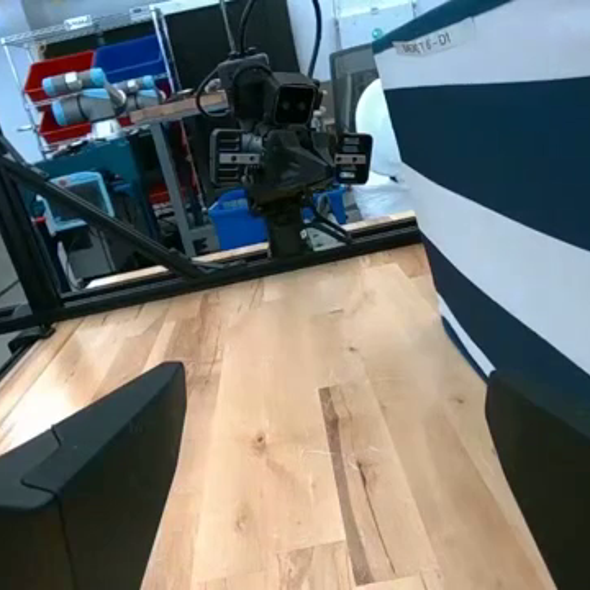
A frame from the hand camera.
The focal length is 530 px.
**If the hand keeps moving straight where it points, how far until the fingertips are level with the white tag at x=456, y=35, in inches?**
7.4

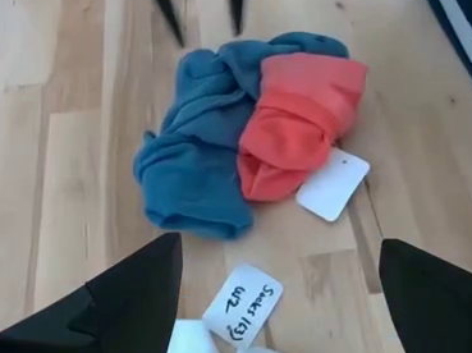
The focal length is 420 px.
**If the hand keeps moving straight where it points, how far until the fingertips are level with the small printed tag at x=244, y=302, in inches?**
5.1

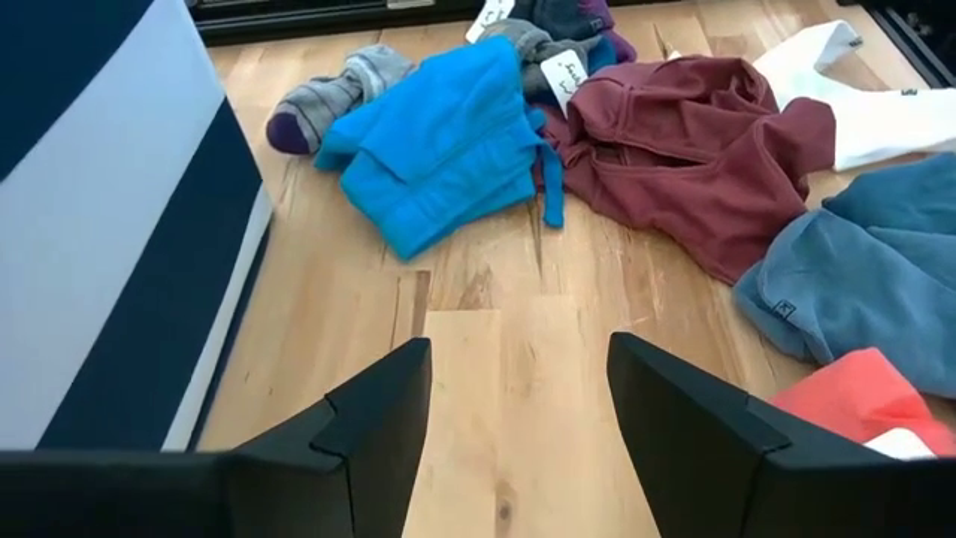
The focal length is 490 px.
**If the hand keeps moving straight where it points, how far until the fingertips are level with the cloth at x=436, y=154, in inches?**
9.0

